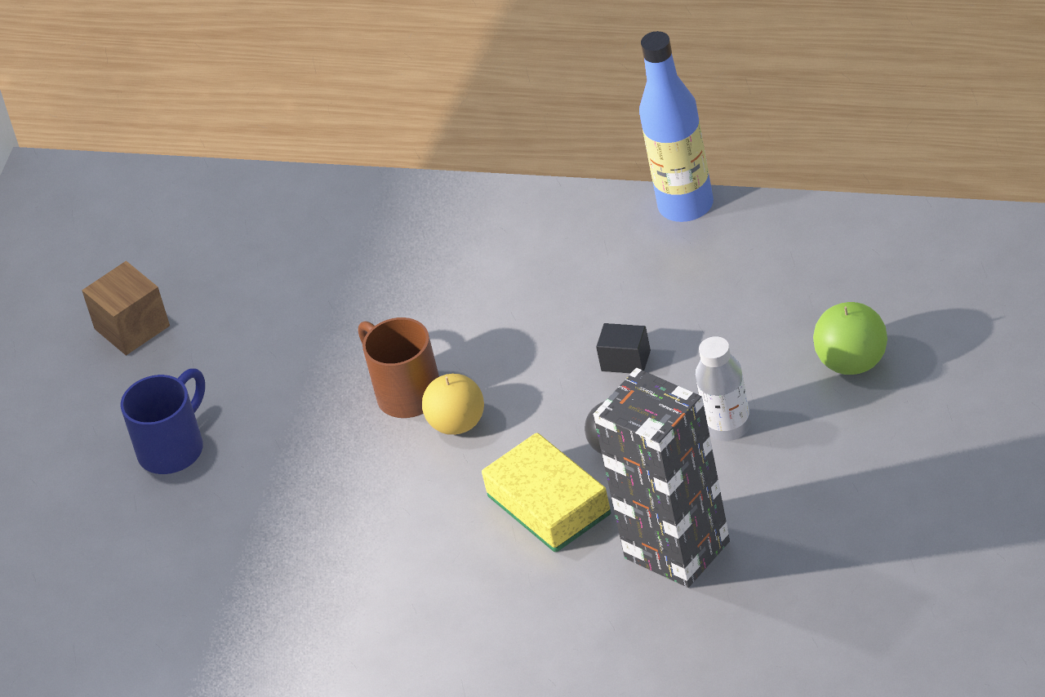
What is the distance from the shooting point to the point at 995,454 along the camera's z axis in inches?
172.70

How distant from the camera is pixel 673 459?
4.215m

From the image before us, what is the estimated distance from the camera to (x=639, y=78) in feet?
20.320

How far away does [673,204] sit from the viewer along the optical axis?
15.340 feet

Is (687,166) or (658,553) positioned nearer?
(658,553)

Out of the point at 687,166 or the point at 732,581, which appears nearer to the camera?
the point at 732,581

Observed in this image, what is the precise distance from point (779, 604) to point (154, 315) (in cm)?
79.9

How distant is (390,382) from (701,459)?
0.409 metres

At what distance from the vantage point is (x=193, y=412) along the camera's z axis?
454.9cm

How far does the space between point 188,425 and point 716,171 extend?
65.18 inches

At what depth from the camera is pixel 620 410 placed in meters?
4.219

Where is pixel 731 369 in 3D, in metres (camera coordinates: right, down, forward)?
(0.207, 0.021, 4.402)

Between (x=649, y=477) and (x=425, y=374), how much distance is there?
1.240 ft

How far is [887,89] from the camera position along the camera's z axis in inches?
239.99

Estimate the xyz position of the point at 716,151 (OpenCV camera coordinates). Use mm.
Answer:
(266, -270, 6064)

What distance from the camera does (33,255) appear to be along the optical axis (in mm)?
4820
